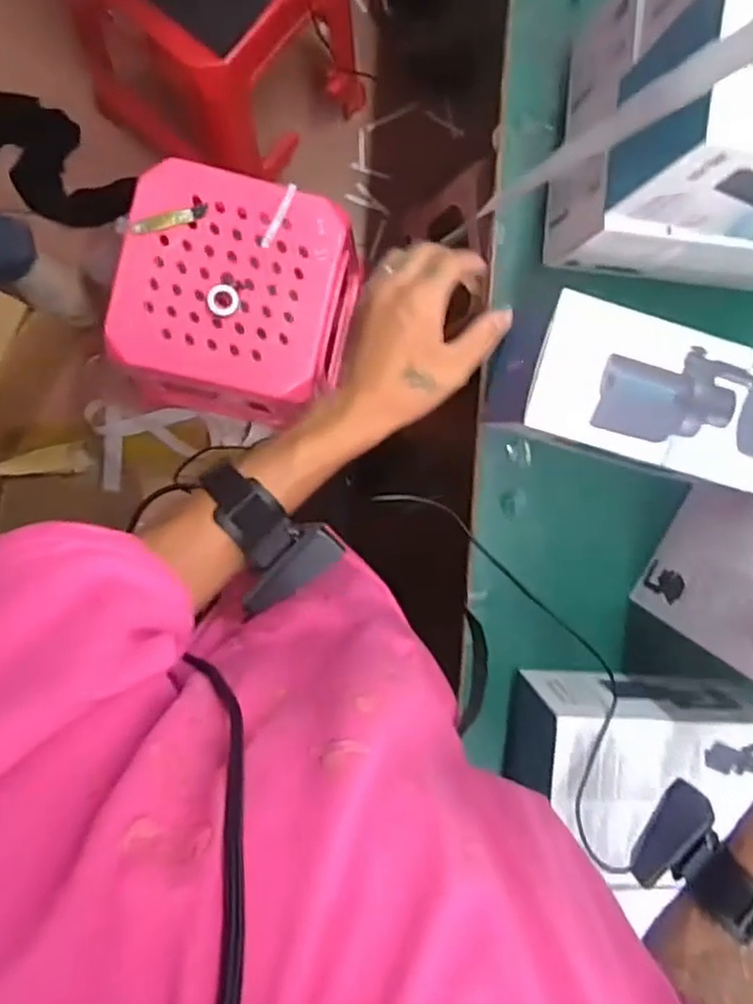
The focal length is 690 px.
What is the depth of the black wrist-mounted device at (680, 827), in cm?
47.3
